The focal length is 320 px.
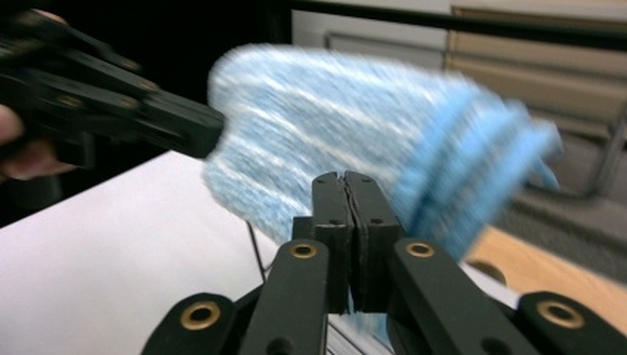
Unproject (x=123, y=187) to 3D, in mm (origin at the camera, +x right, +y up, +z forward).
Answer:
(-325, -17, 549)

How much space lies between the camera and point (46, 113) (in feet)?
0.458

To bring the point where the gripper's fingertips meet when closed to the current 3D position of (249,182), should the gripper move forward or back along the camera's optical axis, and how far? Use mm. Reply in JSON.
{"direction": "forward", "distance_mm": 47}

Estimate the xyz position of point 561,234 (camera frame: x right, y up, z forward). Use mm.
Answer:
(921, -213, 1183)

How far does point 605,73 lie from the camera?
3.355 ft

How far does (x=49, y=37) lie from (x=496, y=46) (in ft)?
4.523

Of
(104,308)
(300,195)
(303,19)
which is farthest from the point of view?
(303,19)

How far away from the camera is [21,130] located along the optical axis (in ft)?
0.479

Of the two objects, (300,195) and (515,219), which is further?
(515,219)

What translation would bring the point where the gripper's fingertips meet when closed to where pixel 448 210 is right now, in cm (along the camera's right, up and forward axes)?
(4.2, -0.6, 0.7)

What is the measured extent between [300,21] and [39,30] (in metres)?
1.637

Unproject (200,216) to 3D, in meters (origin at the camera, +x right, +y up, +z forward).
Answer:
(-0.167, -0.059, 0.478)

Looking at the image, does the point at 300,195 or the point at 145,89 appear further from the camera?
the point at 145,89

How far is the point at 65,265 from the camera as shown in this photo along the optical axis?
0.420 m

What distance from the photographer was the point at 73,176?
1297 millimetres

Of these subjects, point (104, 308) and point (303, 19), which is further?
point (303, 19)

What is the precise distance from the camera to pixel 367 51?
1502mm

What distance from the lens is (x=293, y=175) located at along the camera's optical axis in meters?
0.150

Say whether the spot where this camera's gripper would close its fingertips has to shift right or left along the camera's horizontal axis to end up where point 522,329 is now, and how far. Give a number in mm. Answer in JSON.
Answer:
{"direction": "right", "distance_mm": 27}

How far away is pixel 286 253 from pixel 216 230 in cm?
41.2

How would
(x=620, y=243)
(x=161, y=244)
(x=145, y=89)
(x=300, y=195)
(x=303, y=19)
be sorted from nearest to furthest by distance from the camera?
(x=300, y=195)
(x=145, y=89)
(x=161, y=244)
(x=620, y=243)
(x=303, y=19)

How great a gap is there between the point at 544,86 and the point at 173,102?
137.0 cm

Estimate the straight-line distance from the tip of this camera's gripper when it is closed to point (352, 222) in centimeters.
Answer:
2.8

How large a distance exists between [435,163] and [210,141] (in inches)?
4.30

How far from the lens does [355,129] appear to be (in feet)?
0.449

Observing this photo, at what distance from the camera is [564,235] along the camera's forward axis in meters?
1.177

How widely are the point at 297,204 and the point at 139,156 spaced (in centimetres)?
157.2
